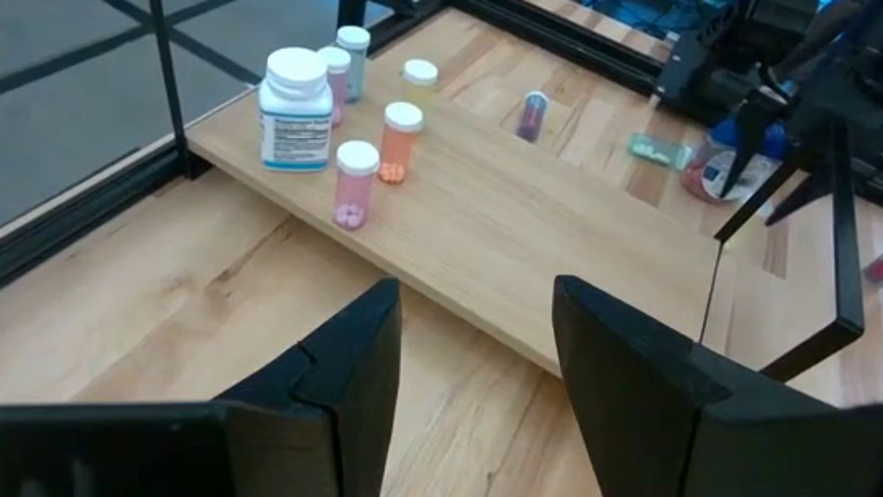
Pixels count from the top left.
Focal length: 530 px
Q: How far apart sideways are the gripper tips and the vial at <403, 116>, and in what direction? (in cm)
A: 2.9 cm left
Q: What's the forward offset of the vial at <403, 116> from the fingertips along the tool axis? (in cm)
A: roughly 27.3 cm
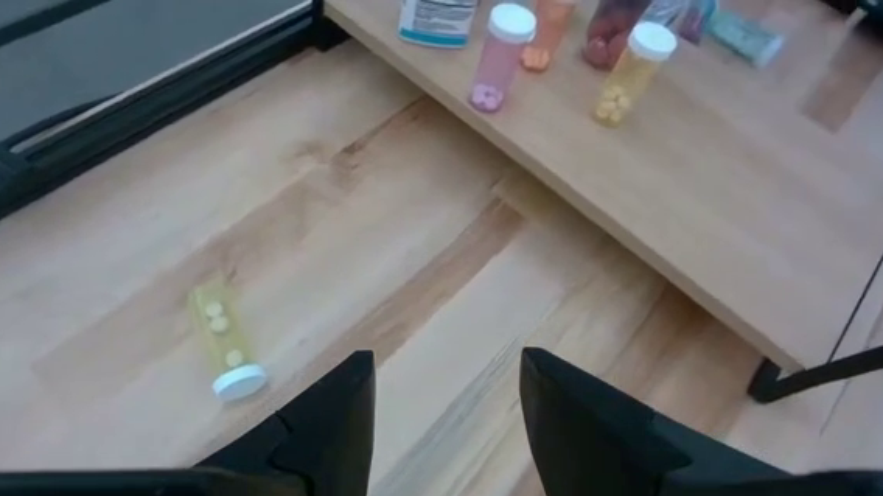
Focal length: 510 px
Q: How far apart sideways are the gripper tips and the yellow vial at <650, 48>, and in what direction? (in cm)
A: 13.1 cm right
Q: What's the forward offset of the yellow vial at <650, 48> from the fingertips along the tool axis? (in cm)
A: roughly 21.7 cm
